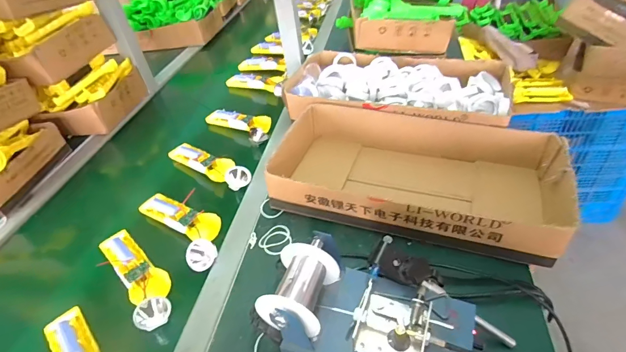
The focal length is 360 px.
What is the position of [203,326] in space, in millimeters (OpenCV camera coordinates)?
(-140, 193, 456)

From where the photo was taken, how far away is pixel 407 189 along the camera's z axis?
0.60 m

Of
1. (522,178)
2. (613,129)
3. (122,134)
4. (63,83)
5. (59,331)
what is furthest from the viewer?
(613,129)

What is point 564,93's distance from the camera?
109.2cm

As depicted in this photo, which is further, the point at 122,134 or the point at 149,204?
the point at 122,134

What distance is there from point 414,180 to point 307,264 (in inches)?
12.73

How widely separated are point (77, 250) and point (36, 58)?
1.366 feet

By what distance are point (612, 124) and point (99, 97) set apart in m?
1.47

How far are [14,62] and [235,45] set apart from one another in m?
0.89

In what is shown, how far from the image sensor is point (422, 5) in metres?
0.84

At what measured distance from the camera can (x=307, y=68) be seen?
2.675 ft

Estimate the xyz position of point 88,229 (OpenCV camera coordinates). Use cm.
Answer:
(-53.5, 12.8, 84.7)

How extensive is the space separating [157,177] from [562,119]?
1.25 m

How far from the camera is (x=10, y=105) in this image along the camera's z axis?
2.286ft

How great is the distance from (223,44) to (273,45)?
15.73 inches

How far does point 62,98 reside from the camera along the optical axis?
2.712 feet

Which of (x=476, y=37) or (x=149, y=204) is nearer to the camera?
(x=149, y=204)

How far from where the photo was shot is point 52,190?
751 mm

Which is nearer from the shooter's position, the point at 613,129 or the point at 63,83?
the point at 63,83

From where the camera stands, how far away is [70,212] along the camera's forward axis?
2.746 feet

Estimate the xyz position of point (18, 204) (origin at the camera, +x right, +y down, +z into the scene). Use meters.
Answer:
(-0.569, 0.055, 0.687)

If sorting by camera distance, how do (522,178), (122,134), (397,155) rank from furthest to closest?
(122,134) > (397,155) > (522,178)

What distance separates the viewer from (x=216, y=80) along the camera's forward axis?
1.39m
